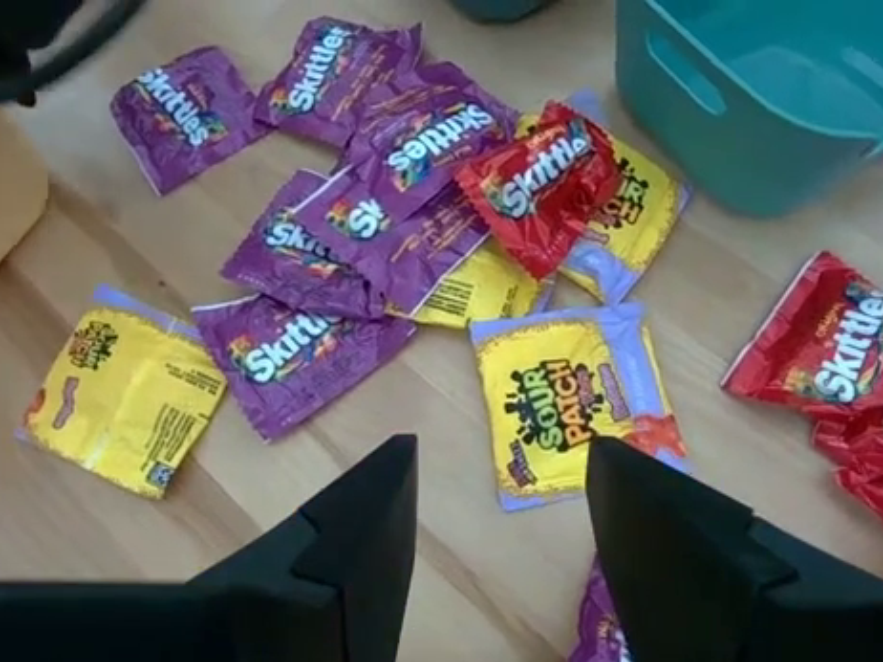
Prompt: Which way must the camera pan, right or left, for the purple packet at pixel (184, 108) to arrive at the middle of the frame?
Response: left

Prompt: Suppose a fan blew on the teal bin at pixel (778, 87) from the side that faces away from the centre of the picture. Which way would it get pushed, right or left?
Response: left

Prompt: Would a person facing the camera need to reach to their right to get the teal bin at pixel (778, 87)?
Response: no

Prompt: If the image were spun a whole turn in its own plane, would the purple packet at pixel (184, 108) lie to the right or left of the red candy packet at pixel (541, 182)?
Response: left

